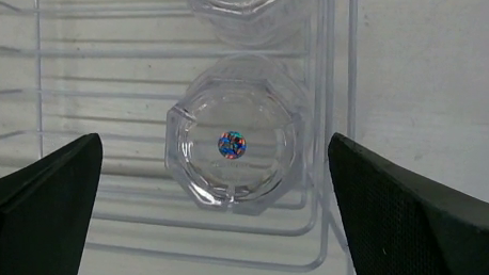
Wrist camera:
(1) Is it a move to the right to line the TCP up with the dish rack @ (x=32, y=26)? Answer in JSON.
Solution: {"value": false}
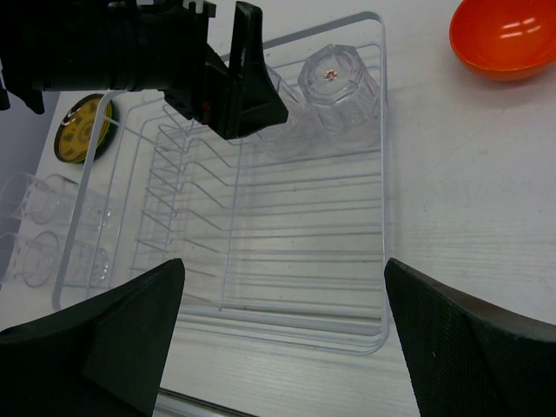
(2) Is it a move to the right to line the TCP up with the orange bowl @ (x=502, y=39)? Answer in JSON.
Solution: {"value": true}
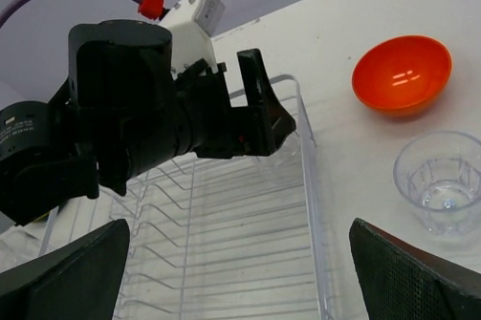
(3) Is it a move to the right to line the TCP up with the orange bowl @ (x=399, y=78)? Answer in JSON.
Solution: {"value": true}
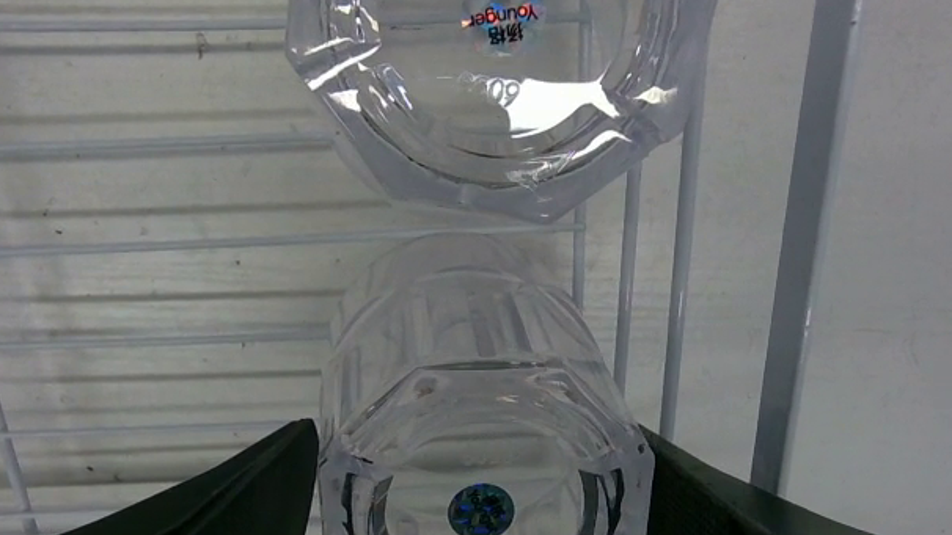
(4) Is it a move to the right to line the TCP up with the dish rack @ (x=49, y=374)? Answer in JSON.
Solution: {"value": false}
